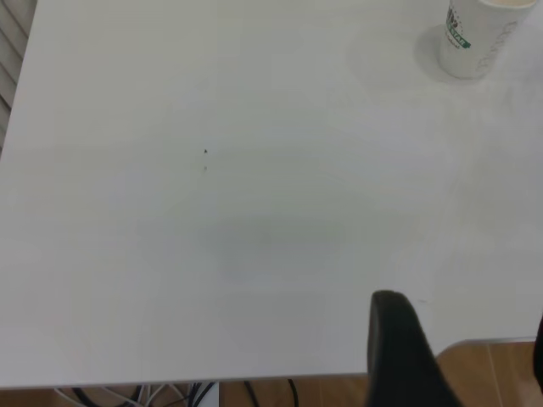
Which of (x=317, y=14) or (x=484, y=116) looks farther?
(x=317, y=14)

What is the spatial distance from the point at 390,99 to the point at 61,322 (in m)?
0.413

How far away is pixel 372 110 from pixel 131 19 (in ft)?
1.047

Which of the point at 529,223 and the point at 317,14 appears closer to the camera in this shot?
the point at 529,223

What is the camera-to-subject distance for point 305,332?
18.82 inches

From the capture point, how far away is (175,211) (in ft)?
1.754

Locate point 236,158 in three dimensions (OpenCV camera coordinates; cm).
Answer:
(-4.4, -5.6, 56.0)

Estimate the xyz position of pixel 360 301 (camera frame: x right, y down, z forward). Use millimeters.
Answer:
(78, 87, 489)

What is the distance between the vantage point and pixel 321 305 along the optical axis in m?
0.489

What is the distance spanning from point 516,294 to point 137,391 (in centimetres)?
132.1

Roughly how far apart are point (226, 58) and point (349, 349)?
0.362 meters

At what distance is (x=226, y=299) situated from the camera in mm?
493

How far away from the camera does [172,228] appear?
1.726 ft

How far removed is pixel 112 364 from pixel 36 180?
217 millimetres

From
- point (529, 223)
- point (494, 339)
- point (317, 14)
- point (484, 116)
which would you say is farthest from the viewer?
point (317, 14)

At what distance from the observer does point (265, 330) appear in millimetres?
480

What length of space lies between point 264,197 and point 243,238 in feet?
0.165

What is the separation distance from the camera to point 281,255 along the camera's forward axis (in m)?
0.511

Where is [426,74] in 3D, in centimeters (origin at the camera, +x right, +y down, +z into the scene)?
(17.1, -15.6, 60.0)

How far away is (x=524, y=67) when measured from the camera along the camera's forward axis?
60.1 cm

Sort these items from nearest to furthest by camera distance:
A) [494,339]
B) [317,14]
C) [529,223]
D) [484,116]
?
[494,339]
[529,223]
[484,116]
[317,14]

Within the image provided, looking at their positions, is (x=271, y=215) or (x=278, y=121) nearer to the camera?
(x=271, y=215)

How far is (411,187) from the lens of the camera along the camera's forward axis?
1.768ft
